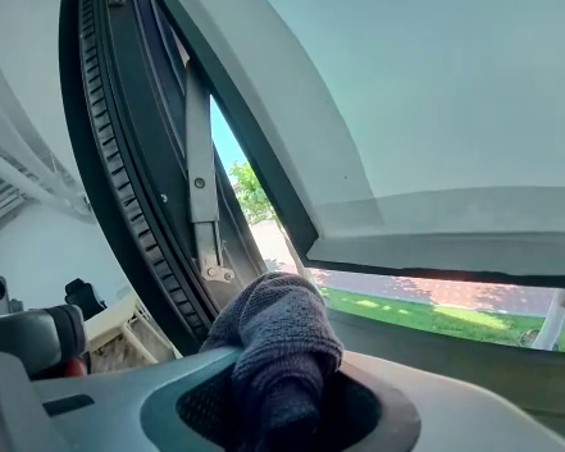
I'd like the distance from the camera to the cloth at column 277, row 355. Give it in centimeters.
Roughly 6.9 cm.

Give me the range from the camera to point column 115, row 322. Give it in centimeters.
96.2 cm.

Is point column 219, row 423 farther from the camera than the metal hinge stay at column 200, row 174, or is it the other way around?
The metal hinge stay at column 200, row 174 is the more distant one.

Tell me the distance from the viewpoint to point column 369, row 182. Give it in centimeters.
Somewhere near 19.2 cm.

